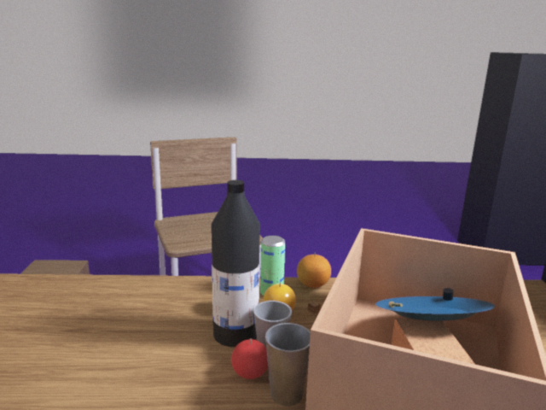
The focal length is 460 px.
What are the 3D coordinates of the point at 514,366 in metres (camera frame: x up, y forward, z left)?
(-0.257, 0.732, -0.382)

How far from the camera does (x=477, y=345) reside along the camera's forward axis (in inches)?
35.07

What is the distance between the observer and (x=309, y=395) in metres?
0.676

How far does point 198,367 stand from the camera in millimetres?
813

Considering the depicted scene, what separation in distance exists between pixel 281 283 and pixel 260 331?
0.227 meters

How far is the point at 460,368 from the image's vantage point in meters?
0.580

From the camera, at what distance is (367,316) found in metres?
0.975

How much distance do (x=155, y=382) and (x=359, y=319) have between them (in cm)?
42.7

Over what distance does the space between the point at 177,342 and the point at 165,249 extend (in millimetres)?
1131

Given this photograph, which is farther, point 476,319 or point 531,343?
point 476,319

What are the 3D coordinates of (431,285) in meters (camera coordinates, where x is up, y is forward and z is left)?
(-0.170, 0.972, -0.333)

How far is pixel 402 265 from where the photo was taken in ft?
3.216

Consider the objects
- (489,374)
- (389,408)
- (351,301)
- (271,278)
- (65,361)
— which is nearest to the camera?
(489,374)

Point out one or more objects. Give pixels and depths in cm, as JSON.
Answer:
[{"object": "plate", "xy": [436, 307], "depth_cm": 91.2}, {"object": "bottle", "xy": [235, 268], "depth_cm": 81.4}, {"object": "can", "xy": [271, 262], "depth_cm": 100.4}, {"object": "cup", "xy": [287, 362], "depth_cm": 69.4}]

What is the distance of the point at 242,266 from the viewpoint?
0.816 meters

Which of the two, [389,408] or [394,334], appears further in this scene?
[394,334]

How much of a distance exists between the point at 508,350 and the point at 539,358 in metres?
0.201

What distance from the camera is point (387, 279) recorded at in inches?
39.45
